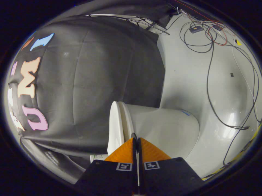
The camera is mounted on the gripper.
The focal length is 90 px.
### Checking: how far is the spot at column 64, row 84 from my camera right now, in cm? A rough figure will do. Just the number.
41

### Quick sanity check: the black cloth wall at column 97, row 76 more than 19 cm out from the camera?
yep

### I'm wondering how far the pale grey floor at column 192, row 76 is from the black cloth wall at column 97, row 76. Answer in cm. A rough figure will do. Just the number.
47

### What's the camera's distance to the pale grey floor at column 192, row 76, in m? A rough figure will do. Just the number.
0.30

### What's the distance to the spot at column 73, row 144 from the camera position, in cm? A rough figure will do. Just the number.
52

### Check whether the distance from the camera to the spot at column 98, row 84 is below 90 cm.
yep

